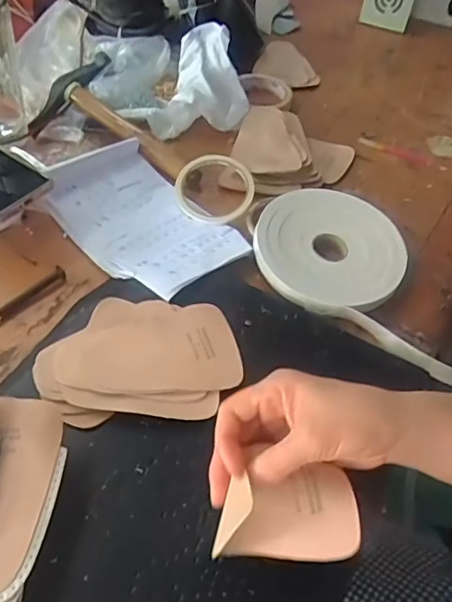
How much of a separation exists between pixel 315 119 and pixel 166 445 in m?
0.537

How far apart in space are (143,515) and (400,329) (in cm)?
29.6

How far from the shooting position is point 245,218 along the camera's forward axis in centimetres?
60.2

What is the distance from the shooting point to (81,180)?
0.599 meters

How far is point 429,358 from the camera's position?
0.488 m

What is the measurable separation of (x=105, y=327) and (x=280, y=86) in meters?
0.499

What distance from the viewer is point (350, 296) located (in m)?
0.521

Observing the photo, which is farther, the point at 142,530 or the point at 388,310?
the point at 388,310

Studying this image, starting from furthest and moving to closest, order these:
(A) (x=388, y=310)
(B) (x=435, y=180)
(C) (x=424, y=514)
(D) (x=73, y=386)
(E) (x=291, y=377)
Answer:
(B) (x=435, y=180)
(C) (x=424, y=514)
(A) (x=388, y=310)
(D) (x=73, y=386)
(E) (x=291, y=377)

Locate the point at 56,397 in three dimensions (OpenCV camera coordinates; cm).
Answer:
(-13.5, 7.7, 42.0)

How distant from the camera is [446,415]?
0.350m

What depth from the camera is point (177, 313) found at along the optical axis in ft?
1.566

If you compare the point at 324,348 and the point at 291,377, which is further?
the point at 324,348

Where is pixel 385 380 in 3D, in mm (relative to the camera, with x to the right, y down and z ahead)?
(146, 73, 473)

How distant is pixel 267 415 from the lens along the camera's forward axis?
360mm

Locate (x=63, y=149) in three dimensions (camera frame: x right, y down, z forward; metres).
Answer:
(-0.203, -0.189, 0.668)

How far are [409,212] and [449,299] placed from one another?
13.5cm

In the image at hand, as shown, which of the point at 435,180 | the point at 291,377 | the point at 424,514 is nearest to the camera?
the point at 291,377

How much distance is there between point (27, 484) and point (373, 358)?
0.994ft

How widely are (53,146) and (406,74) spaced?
0.558 metres

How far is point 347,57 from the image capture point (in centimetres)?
87.4

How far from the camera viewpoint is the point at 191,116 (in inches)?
26.57

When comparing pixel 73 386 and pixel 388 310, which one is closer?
pixel 73 386
